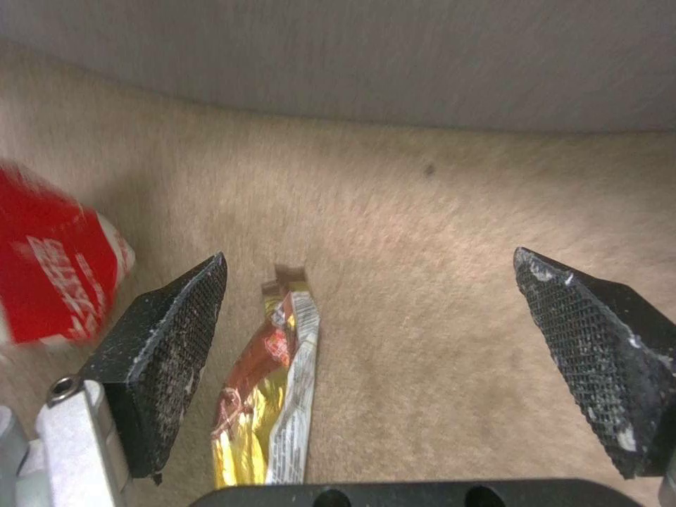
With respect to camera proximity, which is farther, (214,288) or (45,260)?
(45,260)

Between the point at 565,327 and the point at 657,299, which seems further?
the point at 657,299

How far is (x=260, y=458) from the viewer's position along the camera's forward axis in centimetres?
23.6

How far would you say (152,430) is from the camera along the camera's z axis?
3.02 inches

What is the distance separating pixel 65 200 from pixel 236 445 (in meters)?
0.225

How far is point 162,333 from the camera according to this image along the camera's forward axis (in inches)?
3.22

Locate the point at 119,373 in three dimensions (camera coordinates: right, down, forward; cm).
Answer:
(-4.6, 1.9, 7.1)

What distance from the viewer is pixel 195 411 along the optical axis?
0.264 m

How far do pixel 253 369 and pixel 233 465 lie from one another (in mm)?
54

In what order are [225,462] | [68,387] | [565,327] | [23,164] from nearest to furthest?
[68,387]
[565,327]
[225,462]
[23,164]

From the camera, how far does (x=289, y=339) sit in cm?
27.9

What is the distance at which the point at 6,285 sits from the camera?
8.77 inches

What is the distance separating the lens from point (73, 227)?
284mm

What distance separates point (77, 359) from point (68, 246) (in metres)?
0.069

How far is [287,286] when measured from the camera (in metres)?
0.313

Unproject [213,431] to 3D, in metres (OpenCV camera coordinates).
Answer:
(-0.094, 0.101, 0.253)

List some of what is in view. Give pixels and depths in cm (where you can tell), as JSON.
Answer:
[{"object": "yellow foil snack packet", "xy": [271, 395], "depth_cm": 25.8}, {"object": "beige carpet", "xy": [423, 211]}]

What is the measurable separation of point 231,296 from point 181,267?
55 mm
